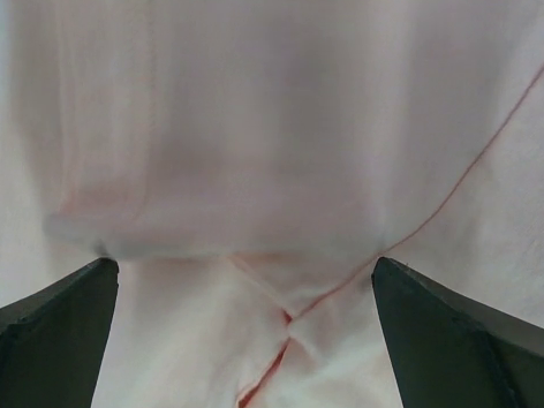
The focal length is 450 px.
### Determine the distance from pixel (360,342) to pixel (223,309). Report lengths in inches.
2.0

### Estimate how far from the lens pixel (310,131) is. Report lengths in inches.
5.9

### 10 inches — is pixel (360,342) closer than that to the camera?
yep

